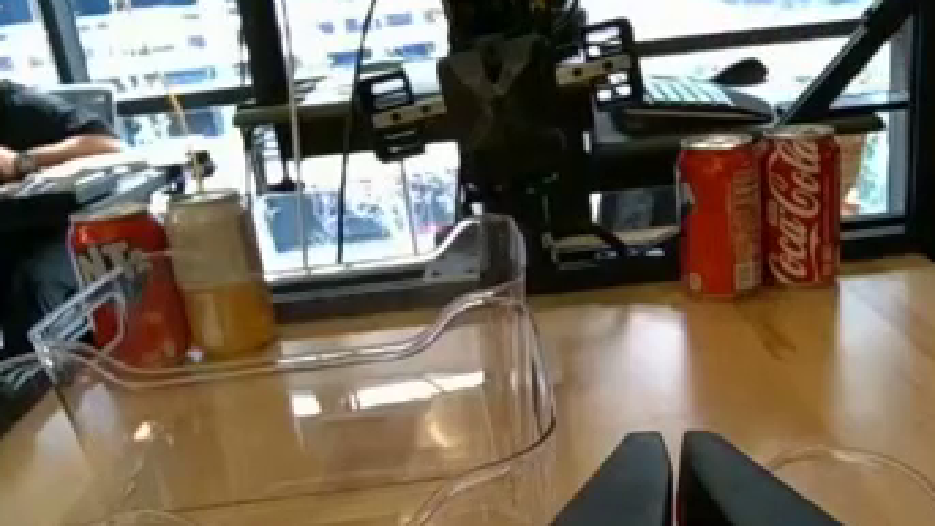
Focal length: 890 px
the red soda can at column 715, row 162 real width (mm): 60
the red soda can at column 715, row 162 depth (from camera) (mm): 680
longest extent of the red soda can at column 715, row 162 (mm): 127
